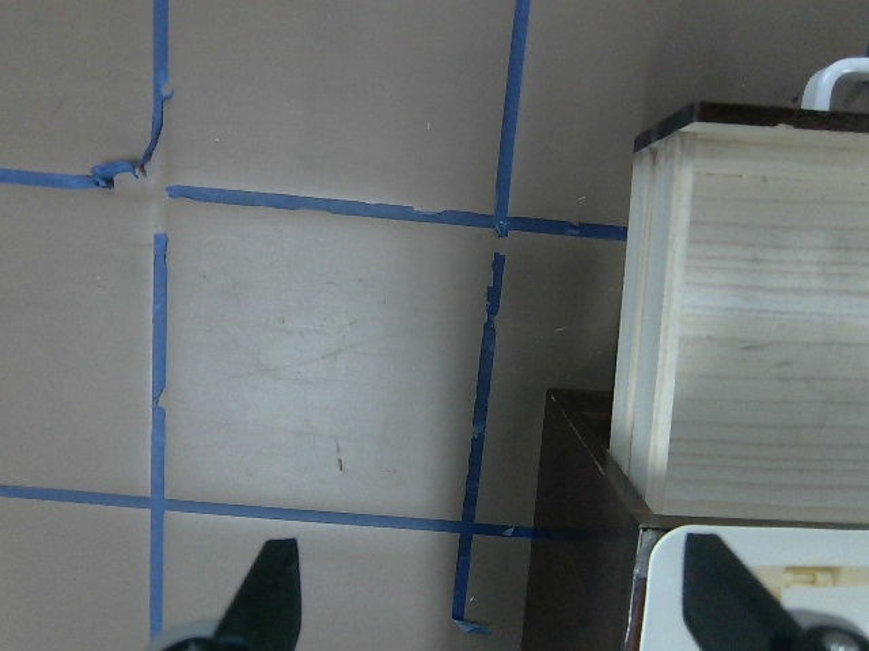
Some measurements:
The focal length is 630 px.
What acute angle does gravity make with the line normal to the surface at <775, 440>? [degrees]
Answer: 5 deg
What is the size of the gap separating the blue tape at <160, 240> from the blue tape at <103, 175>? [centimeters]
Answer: 4.0 cm
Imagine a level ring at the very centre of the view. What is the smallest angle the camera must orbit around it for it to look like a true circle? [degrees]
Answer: 11 deg
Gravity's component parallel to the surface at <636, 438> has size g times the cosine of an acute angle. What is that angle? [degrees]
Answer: 8 deg
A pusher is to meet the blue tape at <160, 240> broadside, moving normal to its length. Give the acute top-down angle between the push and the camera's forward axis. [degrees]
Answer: 85 deg
